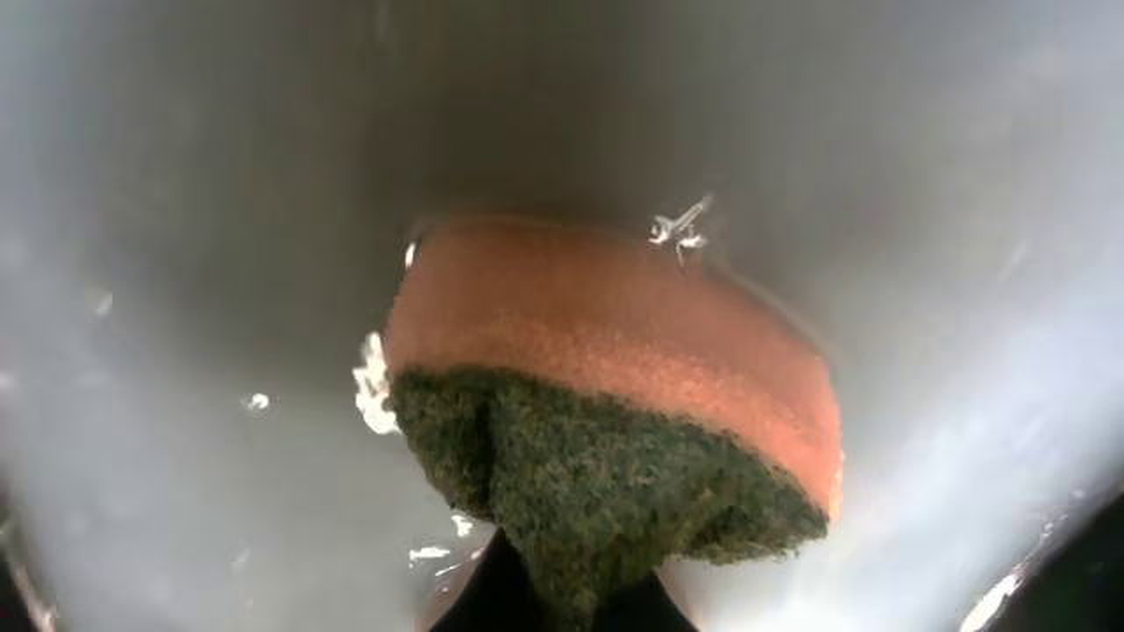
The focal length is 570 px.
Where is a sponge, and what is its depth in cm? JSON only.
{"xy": [615, 401], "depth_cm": 6.3}
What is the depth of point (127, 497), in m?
0.094
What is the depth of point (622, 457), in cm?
6.3
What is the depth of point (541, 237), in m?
0.067
